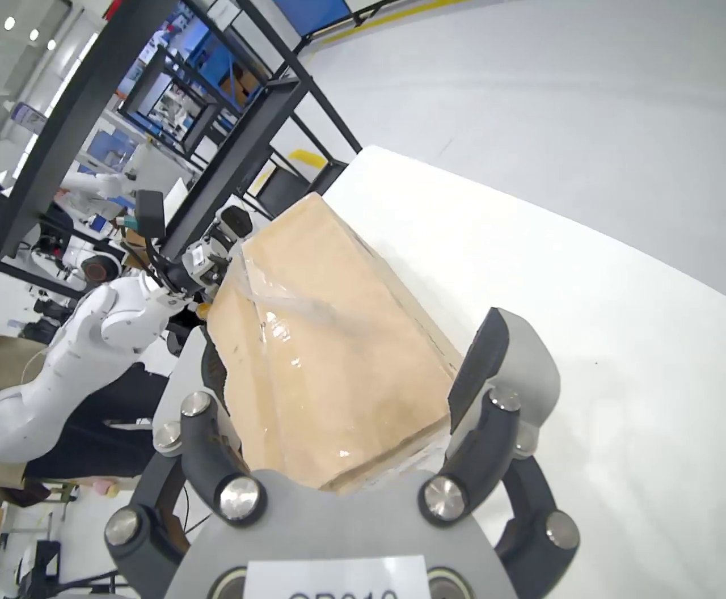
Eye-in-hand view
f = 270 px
deeper object, the spot at pixel (499, 85) vs the spot at pixel (568, 68): The spot at pixel (499, 85).
Distance (the spot at pixel (499, 85), the spot at pixel (117, 387)): 198.4 centimeters.
the spot at pixel (142, 543) depth value: 6.3 centimeters.
